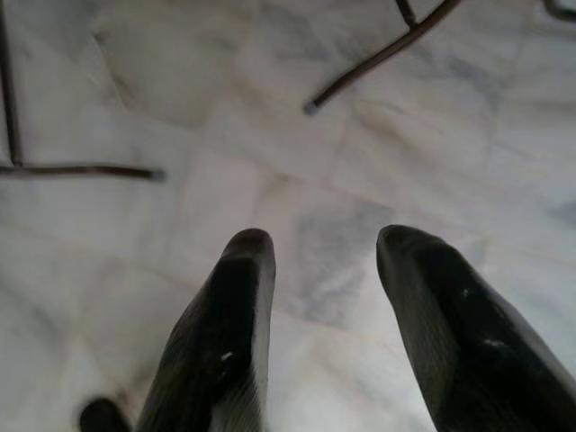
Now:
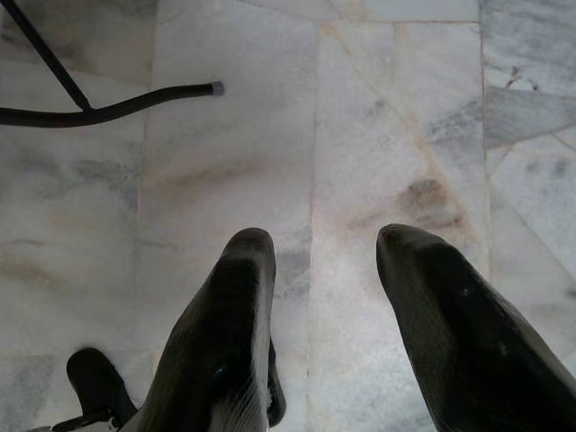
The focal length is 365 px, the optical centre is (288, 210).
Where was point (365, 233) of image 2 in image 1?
[393, 319]
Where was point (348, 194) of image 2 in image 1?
hidden
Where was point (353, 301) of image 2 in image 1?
[362, 380]
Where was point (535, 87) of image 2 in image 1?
out of view
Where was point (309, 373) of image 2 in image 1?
out of view
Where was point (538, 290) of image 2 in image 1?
out of view
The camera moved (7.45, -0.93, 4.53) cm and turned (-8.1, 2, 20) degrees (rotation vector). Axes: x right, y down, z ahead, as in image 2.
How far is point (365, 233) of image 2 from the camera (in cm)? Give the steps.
In image 1: (393, 319)
Lens distortion: small
Without the rotation = (393, 319) rotated by (8.1, -2, -20) degrees = (398, 227)
Shift in x = 398 - 365 = 33 px
Pixels from centre = 398 - 288 = 110 px
Depth = (focal length · move right - pixels from centre · move ahead) / shift = (365 · 7.45 - 110 · 4.53) / 33 = (2719.25 - 498.3) / 33 = 2220.95 / 33 = 67.3 cm
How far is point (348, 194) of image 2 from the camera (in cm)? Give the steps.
In image 1: hidden, so can't triangulate
Estimated depth ≈ 67.3 cm
